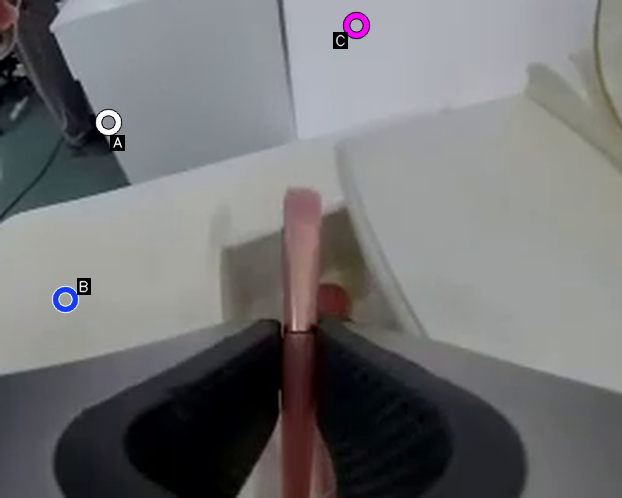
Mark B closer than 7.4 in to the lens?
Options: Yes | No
No
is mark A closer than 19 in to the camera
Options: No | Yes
No
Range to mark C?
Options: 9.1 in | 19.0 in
19.0 in
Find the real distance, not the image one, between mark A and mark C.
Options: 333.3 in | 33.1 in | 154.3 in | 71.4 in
33.1 in
